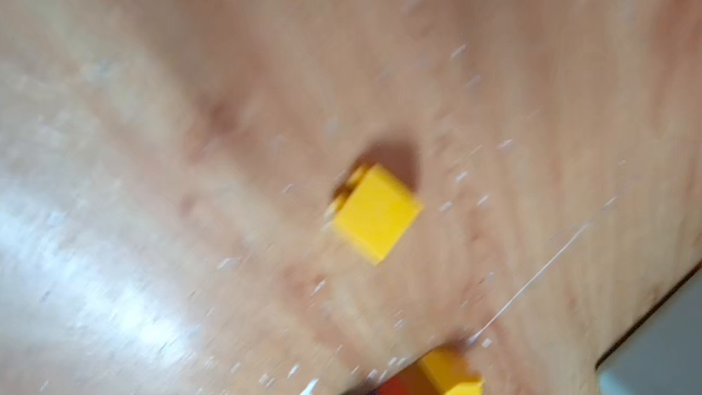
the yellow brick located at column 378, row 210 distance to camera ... 17.2 centimeters.
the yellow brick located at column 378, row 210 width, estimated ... 3.0 centimeters.
